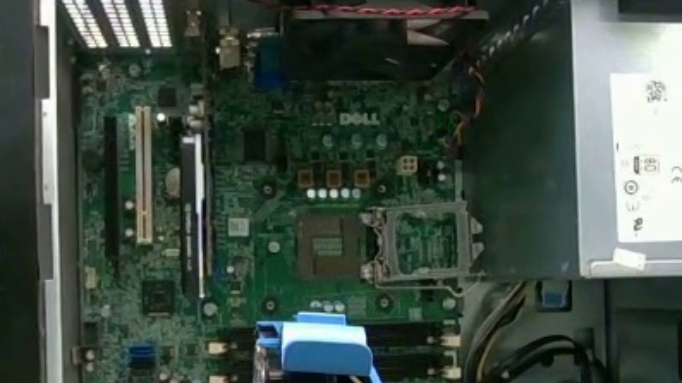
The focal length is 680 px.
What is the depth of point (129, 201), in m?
0.43
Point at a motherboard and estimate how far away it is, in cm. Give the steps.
Pixel: (244, 203)
Endpoints: (81, 240), (473, 240)
Size in the image = 473 − 81 = 392 px
True size ≈ 24.9 cm
Distance = focal length × true size ÷ size in the image = 680 × 24.9 ÷ 392 = 43.2 cm
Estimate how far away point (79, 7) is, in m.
0.36
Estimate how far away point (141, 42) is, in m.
0.41
